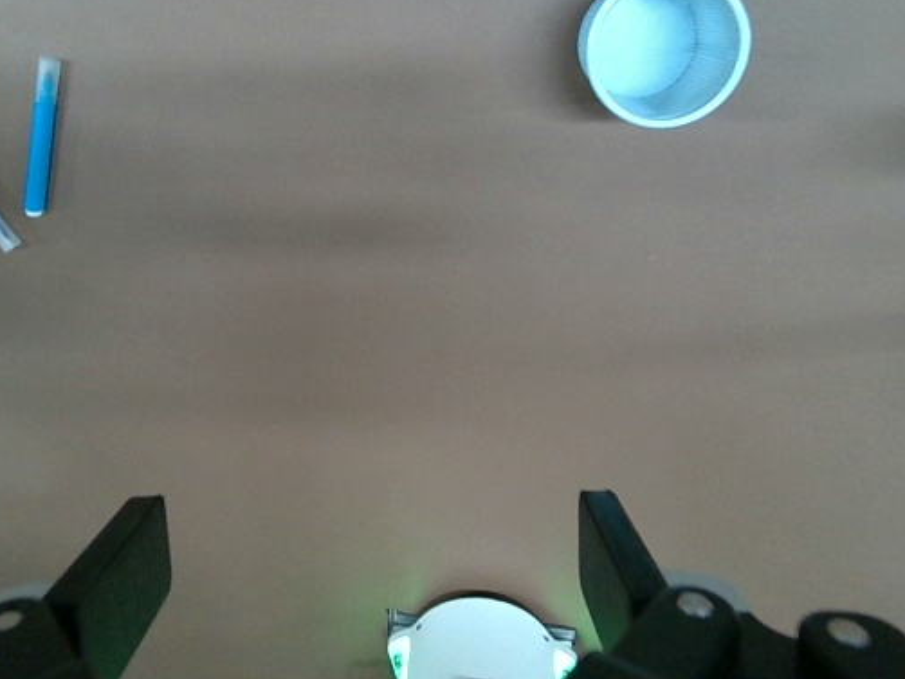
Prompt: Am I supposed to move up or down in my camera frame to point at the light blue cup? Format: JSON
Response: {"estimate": "up"}

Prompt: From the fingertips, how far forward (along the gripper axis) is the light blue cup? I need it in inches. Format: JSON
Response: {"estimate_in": 13.1}

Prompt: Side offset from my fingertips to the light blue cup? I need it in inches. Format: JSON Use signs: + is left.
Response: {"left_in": -7.2}

